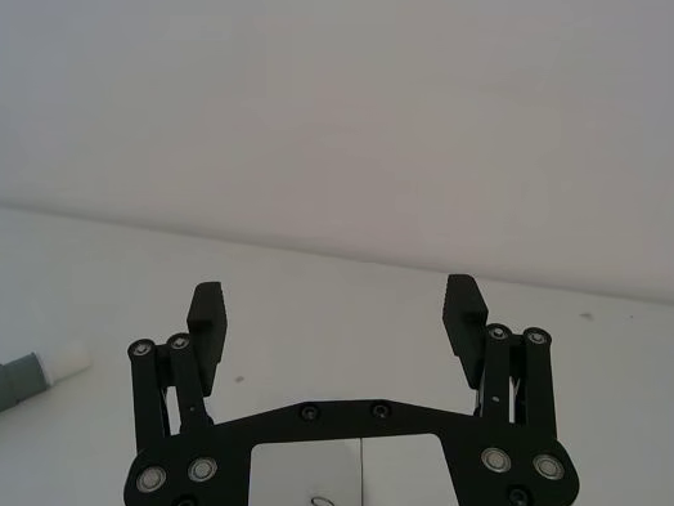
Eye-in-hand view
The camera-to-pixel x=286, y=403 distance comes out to 0.302 metres.
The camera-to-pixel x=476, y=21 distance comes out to 0.336 metres.
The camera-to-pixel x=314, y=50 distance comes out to 0.364 metres.
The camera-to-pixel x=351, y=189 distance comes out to 0.420 metres.
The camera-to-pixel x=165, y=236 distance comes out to 0.448 metres.
